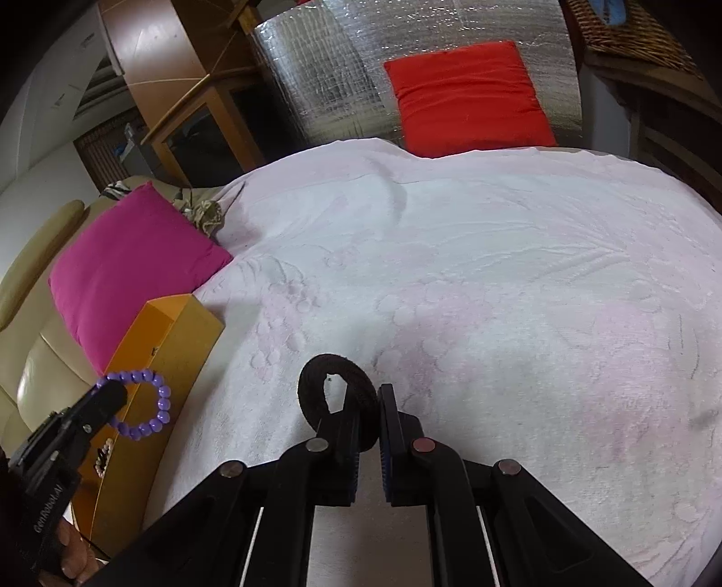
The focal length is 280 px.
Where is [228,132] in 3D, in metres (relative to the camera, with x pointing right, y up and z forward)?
(-0.432, 0.584, 0.652)

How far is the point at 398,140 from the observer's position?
0.798 meters

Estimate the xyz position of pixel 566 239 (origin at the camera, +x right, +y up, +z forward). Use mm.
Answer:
(202, 80, 217)

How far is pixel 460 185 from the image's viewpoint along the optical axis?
356mm

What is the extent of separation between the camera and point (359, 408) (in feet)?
0.355

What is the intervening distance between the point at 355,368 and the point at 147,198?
67.0 cm

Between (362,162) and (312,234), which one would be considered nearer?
(312,234)

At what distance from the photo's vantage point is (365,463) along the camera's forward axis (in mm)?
162

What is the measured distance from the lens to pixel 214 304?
375mm

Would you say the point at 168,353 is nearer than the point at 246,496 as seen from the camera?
No

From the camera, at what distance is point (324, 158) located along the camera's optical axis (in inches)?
19.65

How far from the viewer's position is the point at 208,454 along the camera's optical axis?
20.2cm

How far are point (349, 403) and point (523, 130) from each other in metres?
0.724

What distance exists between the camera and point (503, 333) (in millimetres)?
183

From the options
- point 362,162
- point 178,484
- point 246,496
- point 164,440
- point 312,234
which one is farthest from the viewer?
point 362,162

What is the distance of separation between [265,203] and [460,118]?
505 mm

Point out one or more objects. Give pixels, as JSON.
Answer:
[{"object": "black ring", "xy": [336, 393]}]

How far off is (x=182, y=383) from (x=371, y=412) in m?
0.255
